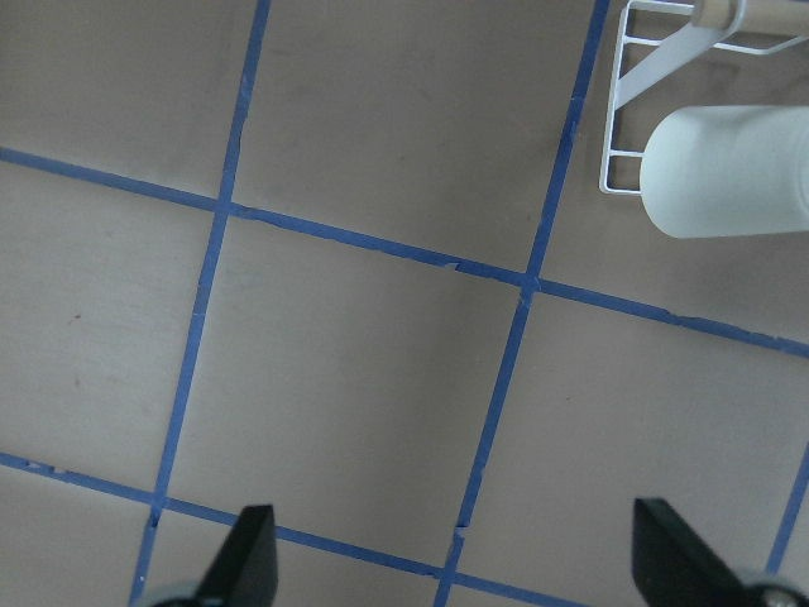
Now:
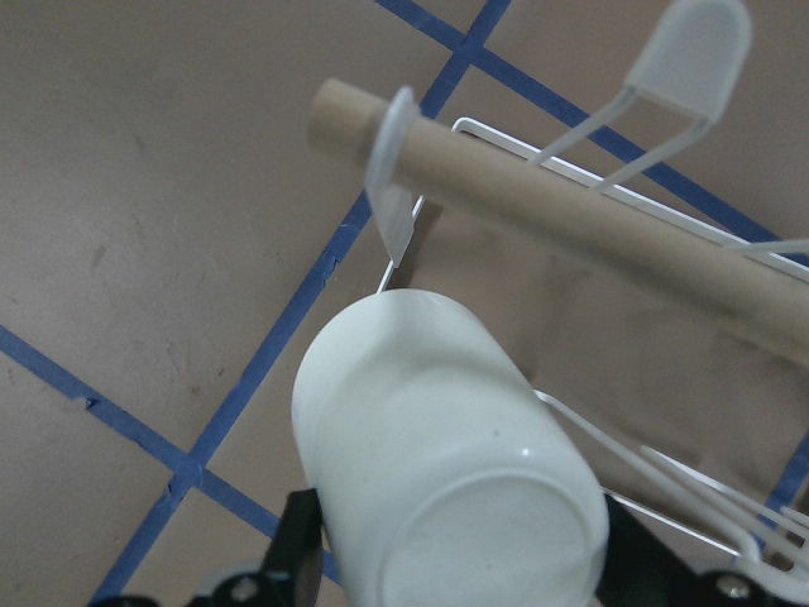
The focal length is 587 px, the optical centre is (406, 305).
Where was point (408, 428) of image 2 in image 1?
[756, 144]
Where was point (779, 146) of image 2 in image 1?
out of view
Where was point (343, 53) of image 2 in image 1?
out of view
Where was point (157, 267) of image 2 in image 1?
[467, 168]
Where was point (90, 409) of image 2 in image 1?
[457, 268]
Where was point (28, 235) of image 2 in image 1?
[380, 178]
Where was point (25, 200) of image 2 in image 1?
[370, 157]
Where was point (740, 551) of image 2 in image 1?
out of view
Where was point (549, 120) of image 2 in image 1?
out of view
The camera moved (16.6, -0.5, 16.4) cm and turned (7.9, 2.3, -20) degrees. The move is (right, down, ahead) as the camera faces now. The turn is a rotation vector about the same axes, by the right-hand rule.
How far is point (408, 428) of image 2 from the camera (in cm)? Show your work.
Match in image 1: (756, 144)
Lens distortion: small
Corrected for the turn = (756, 144) rotated by (-7.9, -2.3, 20) degrees = (740, 349)
Shift in x = 740 - 408 = 332 px
Pixels from centre = 740 - 406 = 334 px
Depth = (focal length * move right - pixels from centre * move ahead) / shift = (587 * 16.6 - 334 * 16.4) / 332 = (9744.2 - 5477.6) / 332 = 4266.6 / 332 = 12.9 cm
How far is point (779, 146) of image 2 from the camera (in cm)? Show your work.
Match in image 1: out of view, so can't triangulate
Depth: about 27.0 cm
